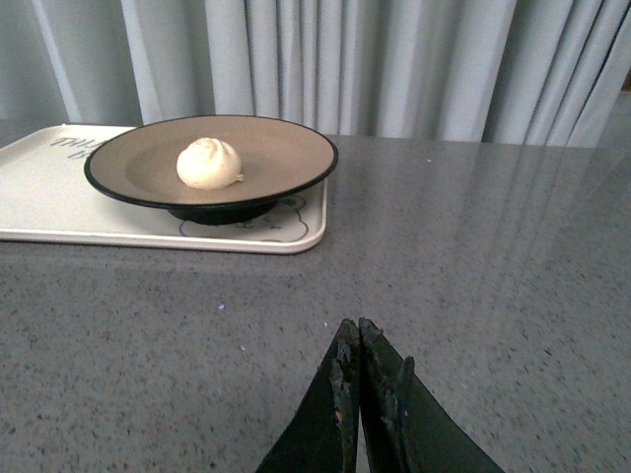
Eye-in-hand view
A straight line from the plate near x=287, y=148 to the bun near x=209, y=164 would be 10 cm long.
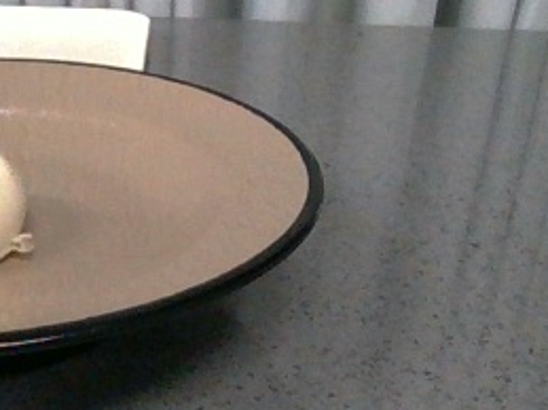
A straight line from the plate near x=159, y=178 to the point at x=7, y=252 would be 7 cm long.
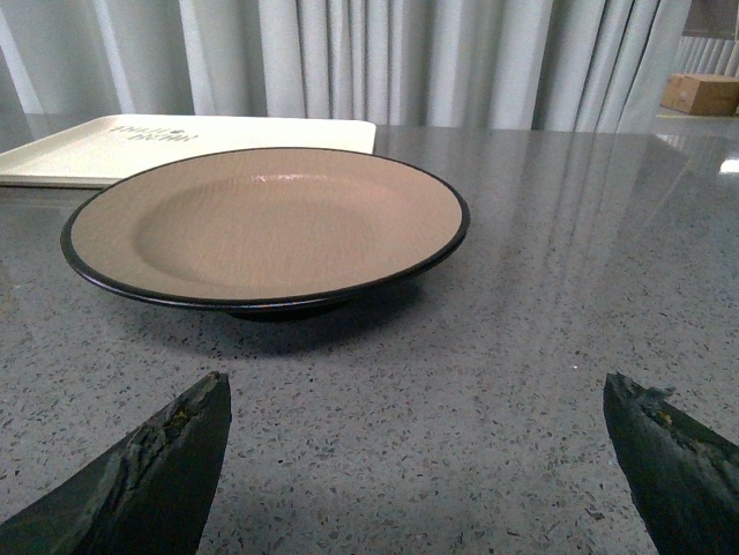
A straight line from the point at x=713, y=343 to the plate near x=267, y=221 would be 27 cm long.
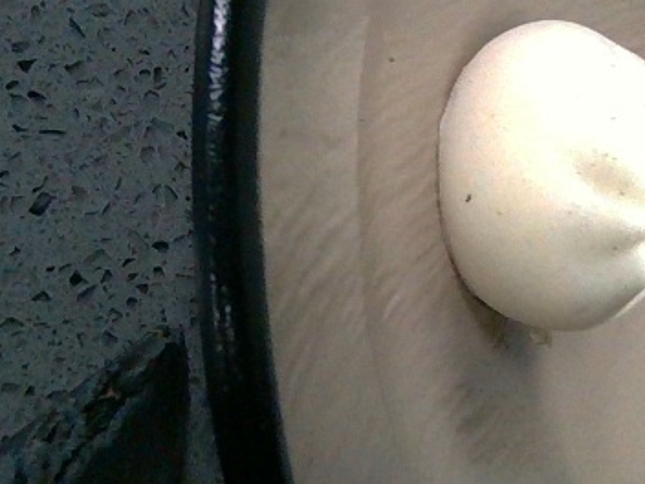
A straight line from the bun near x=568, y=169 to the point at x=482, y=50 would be 3 cm long.
